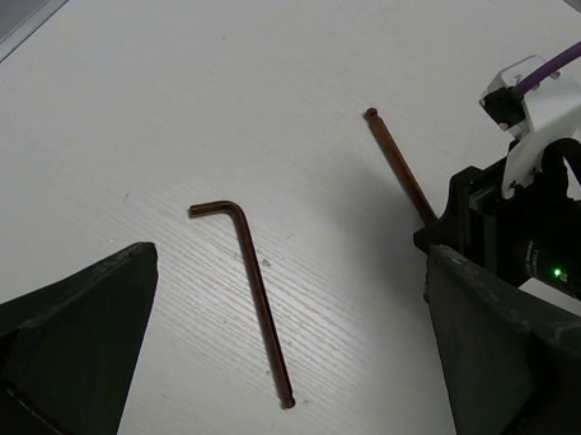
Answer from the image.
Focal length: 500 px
the thin reddish hex key located at (230,207) offset from gripper (L/R) (cm): left: 5.5
